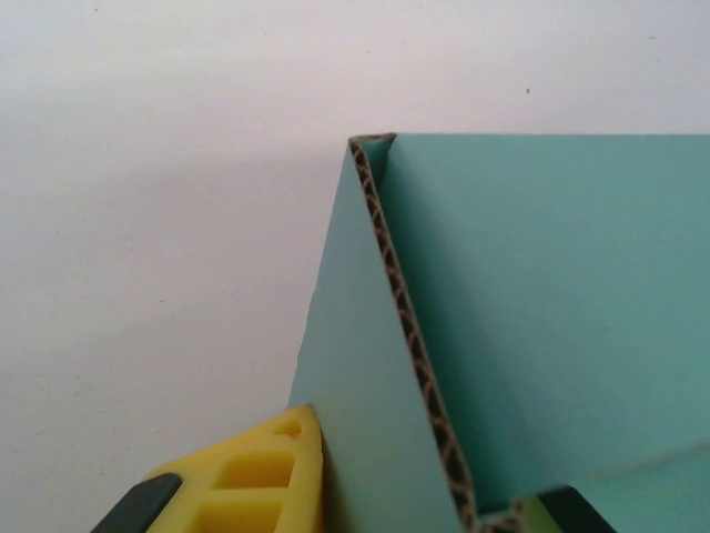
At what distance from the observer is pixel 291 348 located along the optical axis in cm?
13.9

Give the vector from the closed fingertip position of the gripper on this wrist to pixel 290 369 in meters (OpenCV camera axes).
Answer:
(-0.021, -0.003, 0.042)

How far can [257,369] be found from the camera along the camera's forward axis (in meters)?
0.133

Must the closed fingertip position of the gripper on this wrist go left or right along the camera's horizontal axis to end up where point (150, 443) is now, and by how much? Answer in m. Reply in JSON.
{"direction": "left", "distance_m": 0.057}

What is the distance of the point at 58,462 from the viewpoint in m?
0.111

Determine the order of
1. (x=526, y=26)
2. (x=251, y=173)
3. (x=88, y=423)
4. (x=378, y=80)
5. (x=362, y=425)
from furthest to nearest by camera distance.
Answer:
(x=526, y=26)
(x=378, y=80)
(x=251, y=173)
(x=88, y=423)
(x=362, y=425)

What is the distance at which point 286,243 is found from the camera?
0.155m

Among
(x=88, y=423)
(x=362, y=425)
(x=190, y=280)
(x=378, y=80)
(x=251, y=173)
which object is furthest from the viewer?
(x=378, y=80)

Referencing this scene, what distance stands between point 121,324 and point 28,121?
8.7 cm

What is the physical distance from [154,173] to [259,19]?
4.04 inches

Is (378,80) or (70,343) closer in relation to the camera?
(70,343)

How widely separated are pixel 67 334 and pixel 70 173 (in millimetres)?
59

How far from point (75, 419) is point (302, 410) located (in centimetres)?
7.2

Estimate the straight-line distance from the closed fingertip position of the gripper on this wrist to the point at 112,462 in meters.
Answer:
0.070

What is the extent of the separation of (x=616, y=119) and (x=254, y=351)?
0.229 meters

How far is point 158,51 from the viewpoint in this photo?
0.183m

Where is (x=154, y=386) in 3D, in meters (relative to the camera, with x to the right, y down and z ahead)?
(-0.056, 0.035, 0.124)

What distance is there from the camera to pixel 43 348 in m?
0.122

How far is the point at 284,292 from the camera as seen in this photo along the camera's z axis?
14.7 cm

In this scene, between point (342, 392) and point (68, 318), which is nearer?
point (342, 392)

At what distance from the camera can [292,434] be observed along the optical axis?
0.256 feet

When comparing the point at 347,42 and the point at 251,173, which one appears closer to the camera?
the point at 251,173

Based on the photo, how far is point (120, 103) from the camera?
0.167 m

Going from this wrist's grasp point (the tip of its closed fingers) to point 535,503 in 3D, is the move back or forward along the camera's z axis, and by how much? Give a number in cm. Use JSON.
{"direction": "back", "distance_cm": 3.7}

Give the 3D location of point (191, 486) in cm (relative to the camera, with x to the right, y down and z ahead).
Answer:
(-2.3, 3.1, 6.1)

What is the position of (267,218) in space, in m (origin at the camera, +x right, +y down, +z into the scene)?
(-0.030, -0.018, 0.158)

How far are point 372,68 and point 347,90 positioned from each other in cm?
2.2
